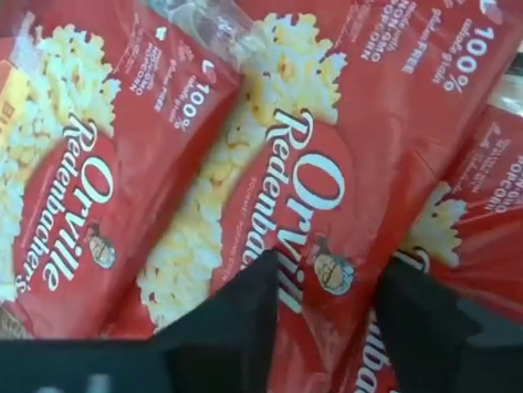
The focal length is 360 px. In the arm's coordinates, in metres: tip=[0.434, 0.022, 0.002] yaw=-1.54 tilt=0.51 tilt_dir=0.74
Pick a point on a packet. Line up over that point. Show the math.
Packet: pixel (372, 73)
Where the gripper would land: (330, 262)
Offset right in the picture ~ 0.016 m
Offset up in the picture ~ 0.050 m
Picture right, in the arm's axes = (cos(yaw), sin(yaw)) = (cos(-1.54), sin(-1.54)) = (0.031, -1.000)
Picture up, in the arm's axes = (-sin(yaw), cos(yaw)) = (1.000, 0.031)
Move = offset right * picture right + offset up * picture up = 0.016 * (0.031, -1.000) + 0.050 * (1.000, 0.031) = (0.050, -0.014) m
Target = tip + move = (0.434, 0.022) + (0.050, -0.014) = (0.484, 0.008) m
Distance to move = sqrt(0.050**2 + (-0.014)**2) = 0.052 m
Lined up before moving (within 0.02 m)? 0.052 >= 0.02, so no
